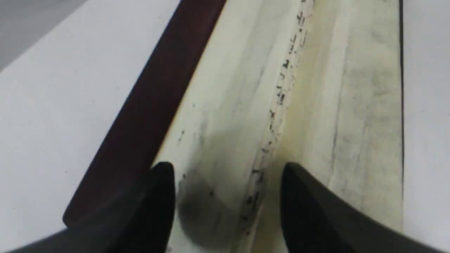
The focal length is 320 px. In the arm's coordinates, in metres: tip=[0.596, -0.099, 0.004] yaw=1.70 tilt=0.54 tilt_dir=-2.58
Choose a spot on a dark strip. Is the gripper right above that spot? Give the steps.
Dark strip: pixel (124, 158)
Where the gripper would land: (229, 186)
Offset right in the picture ≈ -0.049 m
Offset up in the picture ≈ 0.009 m
Picture right, in the arm's axes = (cos(yaw), sin(yaw)) = (cos(1.70), sin(1.70)) = (-0.129, 0.992)
Picture up, in the arm's axes = (-sin(yaw), cos(yaw)) = (-0.992, -0.129)
Move = offset right · picture right + offset up · picture up = -0.049 · (-0.129, 0.992) + 0.009 · (-0.992, -0.129) = (-0.003, -0.050) m
New position = tip + move = (0.596, -0.099) + (-0.003, -0.050) = (0.593, -0.149) m
Length of the move = √((-0.003)² + (-0.050)²) = 0.050 m
Lined up (within 0.02 m)? 0.050 ≥ 0.02, so no
